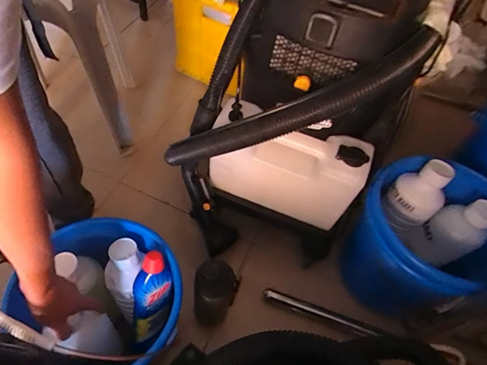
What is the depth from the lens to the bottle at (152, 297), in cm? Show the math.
Opposite edges: (151, 250), (151, 341)
Physical size parallel to the image plane ~ 15.5 cm
Size in the image = 341 - 250 = 91 px
Focal length ~ 340 px
Distance from the camera = focal length * physical size / size in the image = 340 * 15.5 / 91 = 57.9 cm
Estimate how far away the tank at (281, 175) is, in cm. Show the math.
Opposite edges: (209, 159), (346, 211)
Physical size parallel to the image plane ~ 29.3 cm
Size in the image = sqrt((346 - 209)**2 + (211 - 159)**2) = 147 px
Distance from the camera = focal length * physical size / size in the image = 340 * 29.3 / 147 = 67.8 cm
